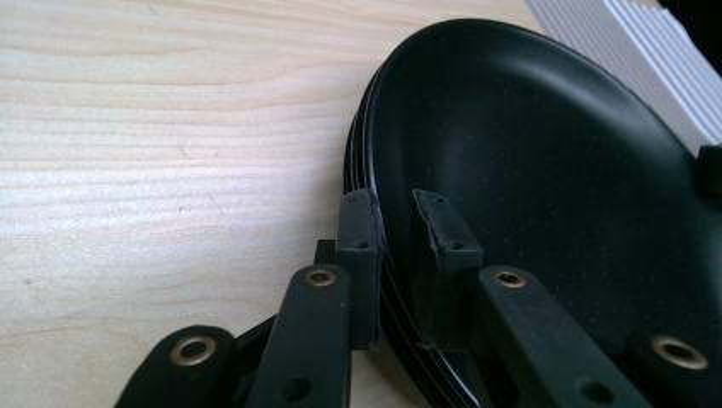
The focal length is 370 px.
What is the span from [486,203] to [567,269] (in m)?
0.05

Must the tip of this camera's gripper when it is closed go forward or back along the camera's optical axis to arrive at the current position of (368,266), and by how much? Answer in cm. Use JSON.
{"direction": "back", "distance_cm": 3.6}

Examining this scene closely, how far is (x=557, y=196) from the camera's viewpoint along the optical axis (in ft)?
0.63

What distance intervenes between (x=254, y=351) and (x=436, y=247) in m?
0.04

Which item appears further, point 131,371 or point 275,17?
point 275,17

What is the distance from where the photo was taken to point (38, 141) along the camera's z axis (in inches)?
5.03

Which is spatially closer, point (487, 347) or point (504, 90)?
point (487, 347)

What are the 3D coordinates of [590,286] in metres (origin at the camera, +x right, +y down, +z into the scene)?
(0.109, 0.039, 0.175)

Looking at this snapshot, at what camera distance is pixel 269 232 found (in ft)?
0.48

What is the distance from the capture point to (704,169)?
0.20m

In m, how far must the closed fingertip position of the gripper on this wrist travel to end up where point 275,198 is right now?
0.06

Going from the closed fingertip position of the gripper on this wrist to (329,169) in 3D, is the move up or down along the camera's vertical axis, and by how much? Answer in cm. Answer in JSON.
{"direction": "up", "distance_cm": 2.4}

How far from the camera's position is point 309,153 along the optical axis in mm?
169

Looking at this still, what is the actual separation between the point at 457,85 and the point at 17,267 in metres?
0.19

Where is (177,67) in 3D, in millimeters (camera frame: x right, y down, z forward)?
(-81, -61, 163)

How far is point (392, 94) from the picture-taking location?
161 millimetres

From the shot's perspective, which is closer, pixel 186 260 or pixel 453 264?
pixel 453 264

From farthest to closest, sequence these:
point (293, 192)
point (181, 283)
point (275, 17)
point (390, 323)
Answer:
point (275, 17), point (293, 192), point (181, 283), point (390, 323)

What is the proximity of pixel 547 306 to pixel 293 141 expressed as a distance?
13.1cm

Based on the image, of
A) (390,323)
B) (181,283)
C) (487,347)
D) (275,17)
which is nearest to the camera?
(487,347)

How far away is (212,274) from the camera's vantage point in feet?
0.43

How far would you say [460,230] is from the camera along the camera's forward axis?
0.278ft

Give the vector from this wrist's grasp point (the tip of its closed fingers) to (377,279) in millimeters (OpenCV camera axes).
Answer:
(-6, 9, -35)

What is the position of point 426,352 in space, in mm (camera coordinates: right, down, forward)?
(16, 37, 91)

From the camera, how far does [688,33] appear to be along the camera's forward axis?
473 mm

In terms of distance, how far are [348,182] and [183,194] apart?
0.06m

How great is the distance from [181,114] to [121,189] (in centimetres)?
4.0
